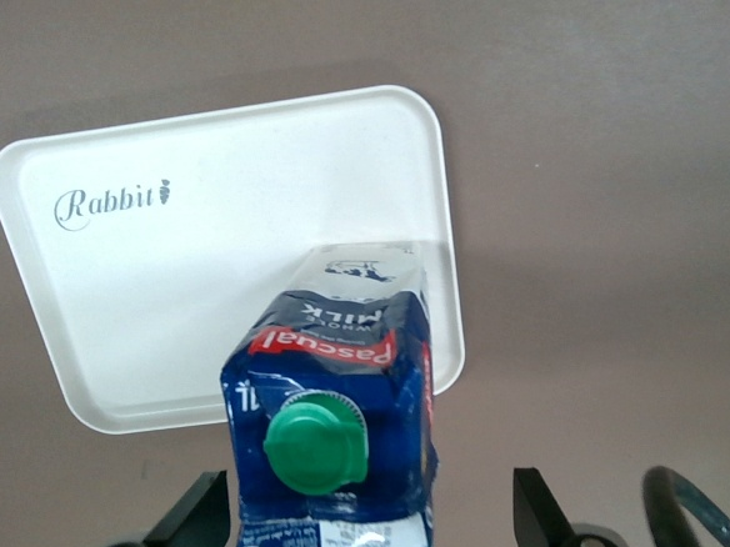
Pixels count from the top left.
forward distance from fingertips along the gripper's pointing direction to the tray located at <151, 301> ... 20 centimetres
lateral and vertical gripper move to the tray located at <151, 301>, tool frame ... left by 17 centimetres; up by 4 centimetres
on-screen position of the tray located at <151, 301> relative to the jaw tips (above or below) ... above
